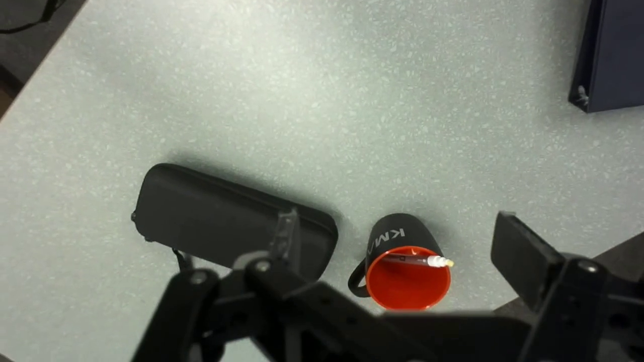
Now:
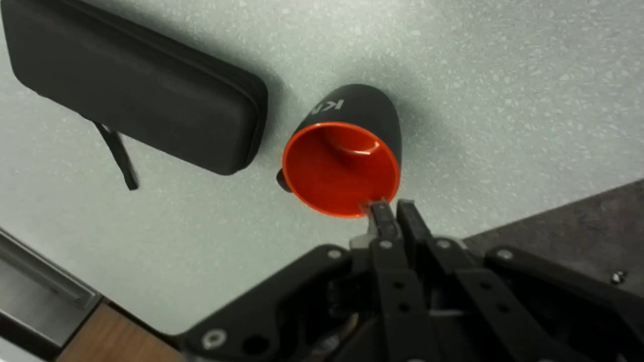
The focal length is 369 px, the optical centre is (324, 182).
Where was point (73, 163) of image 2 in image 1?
[138, 293]
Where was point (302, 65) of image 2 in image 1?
[358, 204]
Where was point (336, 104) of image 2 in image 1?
[400, 232]
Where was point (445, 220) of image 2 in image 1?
[464, 304]
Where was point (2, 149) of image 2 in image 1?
[65, 287]
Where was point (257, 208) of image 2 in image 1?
hidden
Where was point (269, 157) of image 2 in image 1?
[325, 270]
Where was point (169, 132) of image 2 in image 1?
hidden
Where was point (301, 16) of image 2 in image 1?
[360, 174]
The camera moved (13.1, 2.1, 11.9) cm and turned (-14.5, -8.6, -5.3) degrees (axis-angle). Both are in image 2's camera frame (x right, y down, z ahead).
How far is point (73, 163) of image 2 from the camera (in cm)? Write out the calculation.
Same point in image 1: (138, 293)
Lens distortion: small
With the camera's turn undone = (138, 293) rotated by (14.5, 8.6, 5.3) degrees = (204, 179)
Parallax in x = 204 - 73 = 131 px
Pixels from centre = 204 - 324 = -120 px
Depth = (focal length * move right - pixels from centre * move ahead) / parallax = (369 * 13.1 - (-120) * 11.9) / 131 = (4833.9 - (-1428)) / 131 = 6261.9 / 131 = 47.8 cm
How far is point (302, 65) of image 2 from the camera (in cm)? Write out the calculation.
Same point in image 1: (358, 204)
Lens distortion: small
With the camera's turn undone = (358, 204) rotated by (14.5, 8.6, 5.3) degrees = (418, 115)
Parallax in x = 418 - 302 = 116 px
Pixels from centre = 418 - 324 = 94 px
Depth = (focal length * move right - pixels from centre * move ahead) / parallax = (369 * 13.1 - 94 * 11.9) / 116 = (4833.9 - 1118.6) / 116 = 3715.3 / 116 = 32.0 cm
